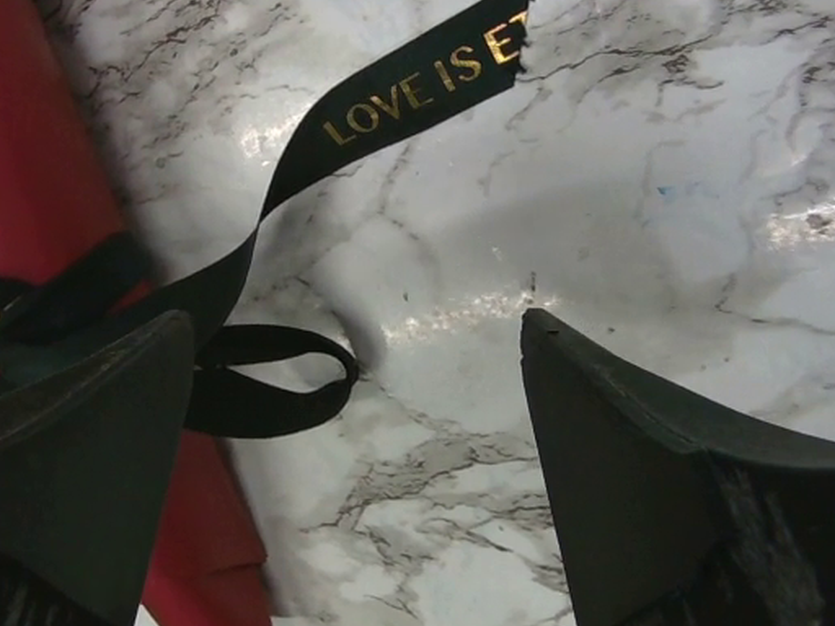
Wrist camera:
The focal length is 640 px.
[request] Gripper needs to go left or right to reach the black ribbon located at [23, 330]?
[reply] left
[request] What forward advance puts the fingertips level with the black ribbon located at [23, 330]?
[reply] 1.8 cm
